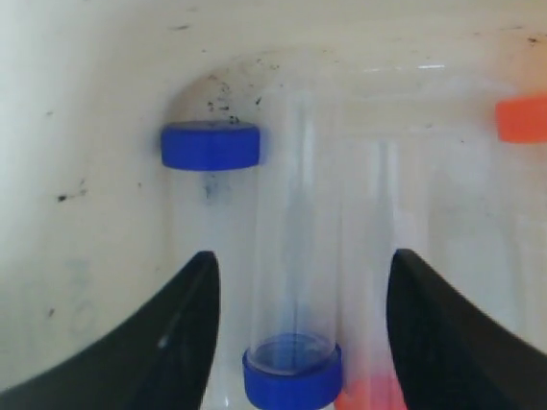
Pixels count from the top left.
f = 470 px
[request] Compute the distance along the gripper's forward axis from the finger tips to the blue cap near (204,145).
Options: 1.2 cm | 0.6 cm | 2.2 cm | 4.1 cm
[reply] 4.1 cm
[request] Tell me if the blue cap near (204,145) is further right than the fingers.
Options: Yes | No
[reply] No
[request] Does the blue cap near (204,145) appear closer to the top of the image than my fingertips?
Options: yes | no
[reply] yes
